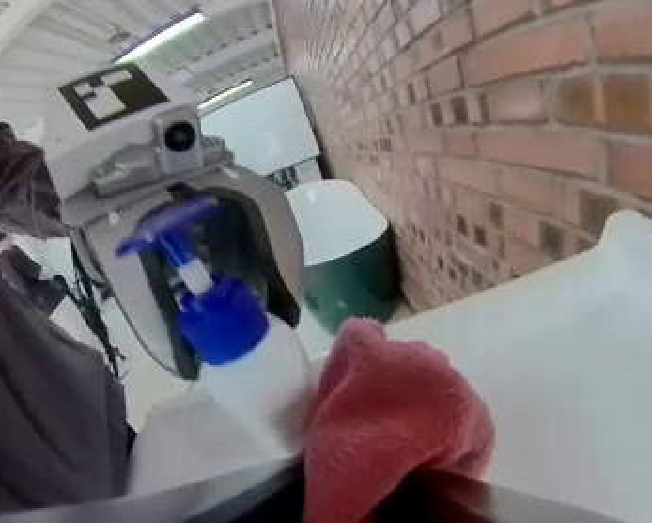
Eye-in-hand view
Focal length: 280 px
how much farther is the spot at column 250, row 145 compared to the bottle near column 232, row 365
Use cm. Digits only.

304.8

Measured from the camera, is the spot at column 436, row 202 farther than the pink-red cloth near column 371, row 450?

yes

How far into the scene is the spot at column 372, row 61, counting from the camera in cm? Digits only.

76.9

